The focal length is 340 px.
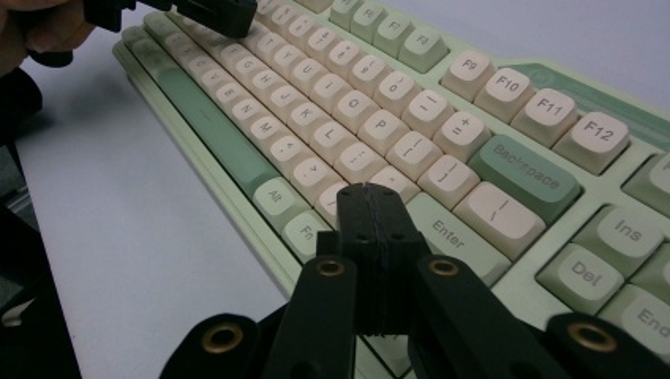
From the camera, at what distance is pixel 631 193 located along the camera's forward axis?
119 millimetres

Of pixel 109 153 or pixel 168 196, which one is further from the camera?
pixel 109 153

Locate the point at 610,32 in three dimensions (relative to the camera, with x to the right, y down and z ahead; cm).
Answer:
(15.6, -8.9, 19.3)

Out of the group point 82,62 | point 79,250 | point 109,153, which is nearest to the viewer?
point 79,250

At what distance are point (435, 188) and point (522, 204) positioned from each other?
31mm

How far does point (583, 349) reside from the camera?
5.1cm

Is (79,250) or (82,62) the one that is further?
(82,62)

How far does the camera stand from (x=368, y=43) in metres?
0.186

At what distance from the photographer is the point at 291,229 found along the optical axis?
0.454 ft

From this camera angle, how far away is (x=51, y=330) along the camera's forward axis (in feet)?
0.889

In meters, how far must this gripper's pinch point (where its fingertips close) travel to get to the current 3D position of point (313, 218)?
0.033

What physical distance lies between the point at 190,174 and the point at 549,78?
7.47 inches

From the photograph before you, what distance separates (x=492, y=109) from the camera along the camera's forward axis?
145mm

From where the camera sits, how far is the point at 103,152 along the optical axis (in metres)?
0.227

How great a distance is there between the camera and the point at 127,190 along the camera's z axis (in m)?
0.206

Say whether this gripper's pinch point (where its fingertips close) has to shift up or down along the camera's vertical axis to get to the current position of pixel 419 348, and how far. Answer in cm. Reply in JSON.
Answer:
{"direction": "down", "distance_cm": 2.5}

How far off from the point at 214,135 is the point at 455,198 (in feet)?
0.395

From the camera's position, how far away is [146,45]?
23.1 centimetres

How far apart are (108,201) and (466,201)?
0.200m

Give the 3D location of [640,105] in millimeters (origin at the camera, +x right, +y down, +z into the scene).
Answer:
(120, -33, 133)

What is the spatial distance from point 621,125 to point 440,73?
0.075m

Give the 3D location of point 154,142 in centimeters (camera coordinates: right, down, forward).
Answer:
(-11.7, -3.0, 22.2)

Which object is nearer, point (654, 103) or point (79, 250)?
point (654, 103)

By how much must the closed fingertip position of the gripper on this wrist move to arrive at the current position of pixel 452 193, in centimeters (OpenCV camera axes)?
(3.6, -0.5, 1.8)

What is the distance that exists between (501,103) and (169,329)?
0.175 meters

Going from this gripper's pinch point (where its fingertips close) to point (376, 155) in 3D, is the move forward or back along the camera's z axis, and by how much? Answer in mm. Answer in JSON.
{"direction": "forward", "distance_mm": 34}

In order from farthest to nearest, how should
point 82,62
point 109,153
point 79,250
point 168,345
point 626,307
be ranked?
point 82,62
point 109,153
point 79,250
point 168,345
point 626,307
